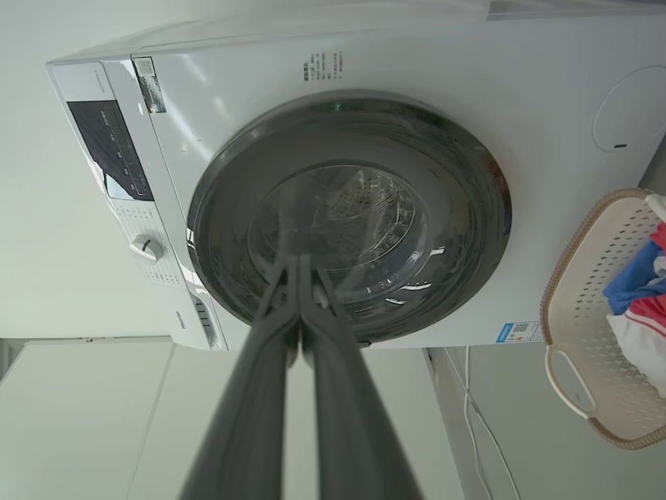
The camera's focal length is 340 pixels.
Which is more close to camera, the surface at <235, 322> or the surface at <576, 114>?

The surface at <576, 114>.

Work out how far the door at <350, 216> is from the camera's viewpoint. Report lengths in meters.

~0.590m.

Tell me the distance between the camera and the surface at <517, 203>. Report lengths in meters.

~0.546m.

